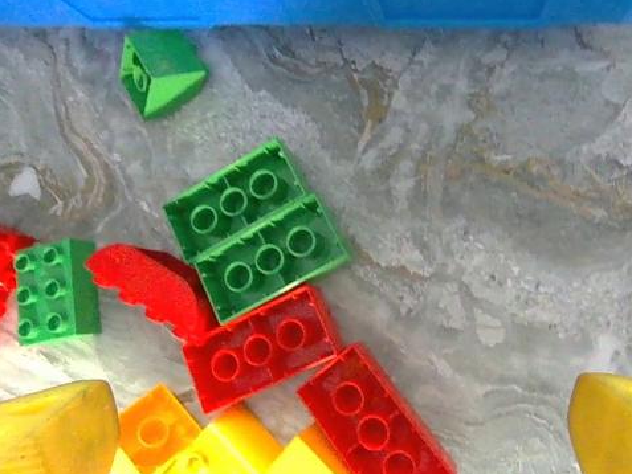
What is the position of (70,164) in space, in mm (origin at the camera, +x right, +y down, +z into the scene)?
(-135, -40, 288)

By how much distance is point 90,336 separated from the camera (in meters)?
0.270

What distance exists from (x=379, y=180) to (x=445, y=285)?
0.057 metres

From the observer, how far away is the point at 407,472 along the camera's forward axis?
20.4cm

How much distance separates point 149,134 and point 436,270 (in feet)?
0.545

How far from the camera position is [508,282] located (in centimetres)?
22.1

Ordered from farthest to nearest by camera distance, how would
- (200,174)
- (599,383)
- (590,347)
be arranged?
(200,174) → (590,347) → (599,383)

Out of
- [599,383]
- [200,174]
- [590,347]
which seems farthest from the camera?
[200,174]

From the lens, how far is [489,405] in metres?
0.217

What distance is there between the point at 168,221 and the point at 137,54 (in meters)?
0.084

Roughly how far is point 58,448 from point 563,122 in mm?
222

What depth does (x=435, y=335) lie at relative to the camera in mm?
226

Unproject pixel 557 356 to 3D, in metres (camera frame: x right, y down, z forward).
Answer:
(0.100, 0.050, 0.212)

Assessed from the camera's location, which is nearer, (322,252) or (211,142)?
(322,252)

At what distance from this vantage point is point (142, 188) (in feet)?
0.899

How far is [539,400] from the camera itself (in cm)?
21.2

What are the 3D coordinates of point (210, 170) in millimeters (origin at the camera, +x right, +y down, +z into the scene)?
(-54, -34, 265)

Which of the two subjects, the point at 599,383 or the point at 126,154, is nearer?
the point at 599,383

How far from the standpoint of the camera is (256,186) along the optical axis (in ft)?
0.777

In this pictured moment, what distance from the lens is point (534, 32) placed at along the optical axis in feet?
0.760

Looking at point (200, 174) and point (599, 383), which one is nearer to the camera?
point (599, 383)

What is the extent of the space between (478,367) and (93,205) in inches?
8.28

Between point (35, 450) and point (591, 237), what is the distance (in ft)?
0.694
